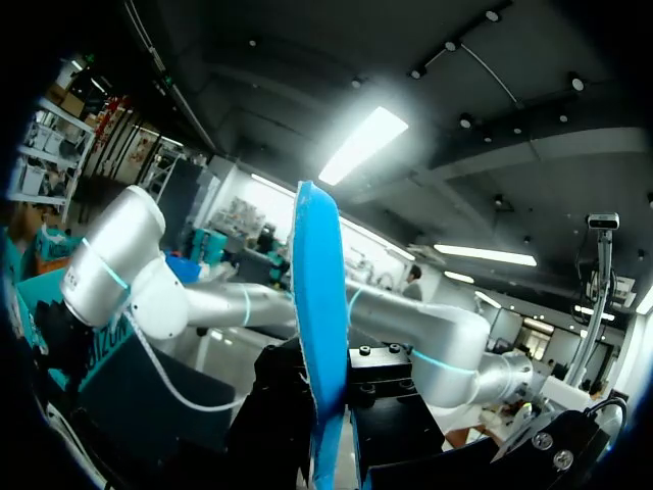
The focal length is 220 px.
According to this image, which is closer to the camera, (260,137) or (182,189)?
(182,189)

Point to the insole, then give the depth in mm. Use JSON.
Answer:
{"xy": [317, 337], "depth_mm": 59}

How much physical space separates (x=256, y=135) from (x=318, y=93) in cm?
247.6

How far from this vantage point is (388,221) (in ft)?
17.610

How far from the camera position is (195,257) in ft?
5.572

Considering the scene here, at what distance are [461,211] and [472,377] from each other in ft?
12.610

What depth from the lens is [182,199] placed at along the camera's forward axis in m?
1.444

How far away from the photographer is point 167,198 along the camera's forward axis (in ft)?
4.601

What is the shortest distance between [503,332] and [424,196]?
181.53 inches

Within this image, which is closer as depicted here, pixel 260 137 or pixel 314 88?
pixel 314 88

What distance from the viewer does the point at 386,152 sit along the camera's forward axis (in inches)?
118.87

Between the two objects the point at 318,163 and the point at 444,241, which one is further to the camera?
the point at 444,241

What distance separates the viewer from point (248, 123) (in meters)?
3.858

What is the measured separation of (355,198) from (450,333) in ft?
15.389

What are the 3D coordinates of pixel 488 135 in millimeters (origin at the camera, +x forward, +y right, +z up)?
(1601, 1651, 1233)

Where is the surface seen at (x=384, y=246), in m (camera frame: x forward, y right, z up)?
(5.439, 1.320, 0.126)

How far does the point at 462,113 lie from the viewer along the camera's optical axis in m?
1.699

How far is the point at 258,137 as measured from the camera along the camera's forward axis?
434.8 cm
